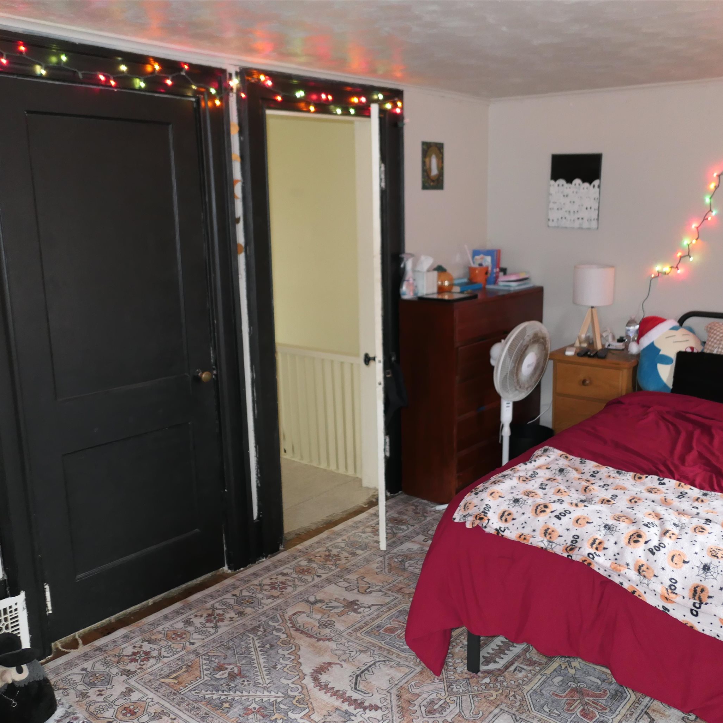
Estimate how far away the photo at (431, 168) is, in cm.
404.8
